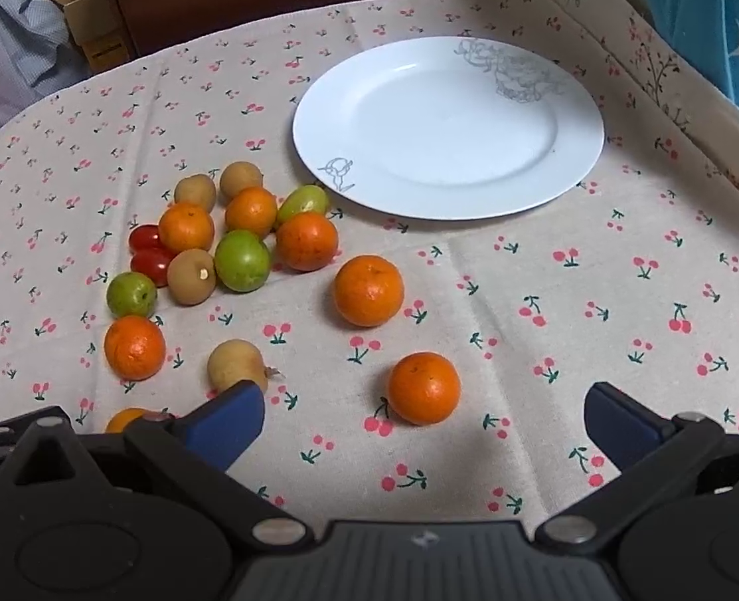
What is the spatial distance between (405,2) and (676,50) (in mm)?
291

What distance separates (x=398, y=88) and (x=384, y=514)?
0.286 meters

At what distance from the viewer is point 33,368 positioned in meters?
0.247

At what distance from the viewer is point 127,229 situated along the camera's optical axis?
0.296 m

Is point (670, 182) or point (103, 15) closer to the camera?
point (670, 182)

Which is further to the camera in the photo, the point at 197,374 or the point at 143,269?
the point at 143,269

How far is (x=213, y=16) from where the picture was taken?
456 mm

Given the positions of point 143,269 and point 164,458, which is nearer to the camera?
point 164,458

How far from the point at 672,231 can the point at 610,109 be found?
0.116 metres

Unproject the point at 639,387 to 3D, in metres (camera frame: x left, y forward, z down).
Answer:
(-0.119, 0.196, 0.041)

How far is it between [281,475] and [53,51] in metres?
0.701

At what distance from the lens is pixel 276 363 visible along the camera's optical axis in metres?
0.232

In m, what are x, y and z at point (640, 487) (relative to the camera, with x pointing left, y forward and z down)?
(-0.040, 0.062, 0.029)

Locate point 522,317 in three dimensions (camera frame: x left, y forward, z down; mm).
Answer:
(-72, 225, 8)

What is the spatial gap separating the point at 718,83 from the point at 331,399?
0.867ft

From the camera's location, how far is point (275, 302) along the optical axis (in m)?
0.251

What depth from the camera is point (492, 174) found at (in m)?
0.277

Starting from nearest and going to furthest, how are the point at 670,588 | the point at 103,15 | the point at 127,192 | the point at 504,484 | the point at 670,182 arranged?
the point at 670,588
the point at 504,484
the point at 670,182
the point at 127,192
the point at 103,15

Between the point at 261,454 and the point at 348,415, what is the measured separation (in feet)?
0.140

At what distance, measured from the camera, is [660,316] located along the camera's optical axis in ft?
0.702

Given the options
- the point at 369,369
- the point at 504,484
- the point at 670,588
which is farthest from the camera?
the point at 369,369

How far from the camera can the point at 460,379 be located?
0.701ft

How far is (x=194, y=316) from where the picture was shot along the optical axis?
0.251 m
